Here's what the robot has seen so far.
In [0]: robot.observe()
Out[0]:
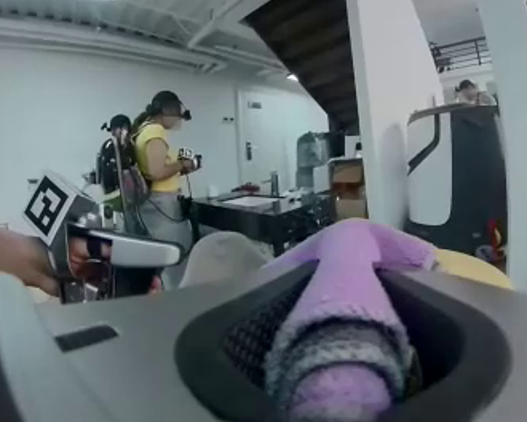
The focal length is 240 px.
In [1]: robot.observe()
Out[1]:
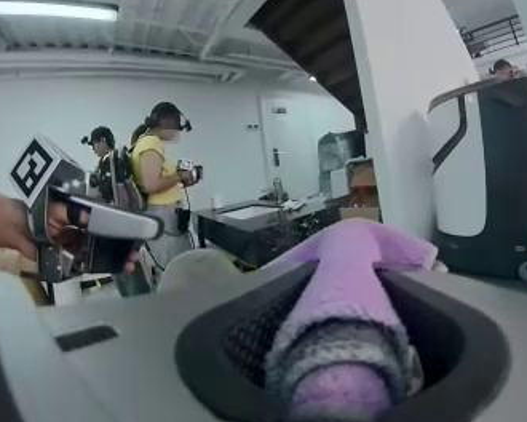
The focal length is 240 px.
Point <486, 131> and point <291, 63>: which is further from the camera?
Point <291, 63> sits farther back.
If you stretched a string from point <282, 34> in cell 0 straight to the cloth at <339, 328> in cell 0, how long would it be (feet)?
roughly 9.6 feet
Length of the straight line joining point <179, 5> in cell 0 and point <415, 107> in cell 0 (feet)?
Just about 9.2 feet.
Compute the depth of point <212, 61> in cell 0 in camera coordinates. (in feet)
Point <212, 61> in cell 0 sits about 10.0 feet away.
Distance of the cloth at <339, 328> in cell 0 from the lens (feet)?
About 0.2 feet from the camera.
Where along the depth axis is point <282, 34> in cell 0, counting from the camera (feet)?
7.4 feet.
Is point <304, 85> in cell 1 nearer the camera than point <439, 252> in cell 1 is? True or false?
False.
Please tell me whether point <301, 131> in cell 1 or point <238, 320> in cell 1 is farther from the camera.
The farther one is point <301, 131> in cell 1.
